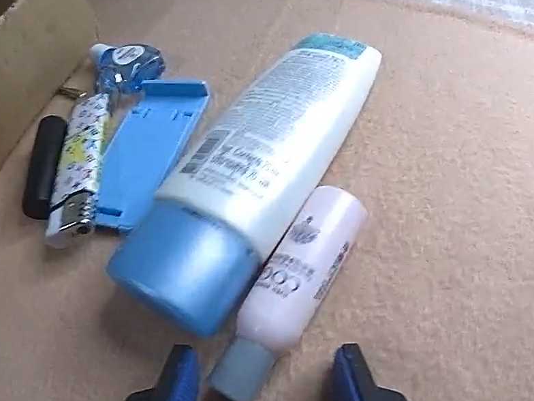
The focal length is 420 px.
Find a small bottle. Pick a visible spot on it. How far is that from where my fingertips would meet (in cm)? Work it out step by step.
Where the fingertips would meet: at (267, 363), depth ≈ 12.9 cm
Small bottle: at (302, 268), depth ≈ 12.1 cm
Forward = object depth - fingertip depth = 12.1 - 12.9 = -0.8 cm
Right of the fingertips ≈ 1.0 cm
Down from the fingertips ≈ -3.1 cm
Distance = √(forward² + right² + down²) = √((-0.8)² + 1.0² + (-3.1)²) = 3.4 cm
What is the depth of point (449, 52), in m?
0.184
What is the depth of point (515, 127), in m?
0.158
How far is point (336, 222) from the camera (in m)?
0.127
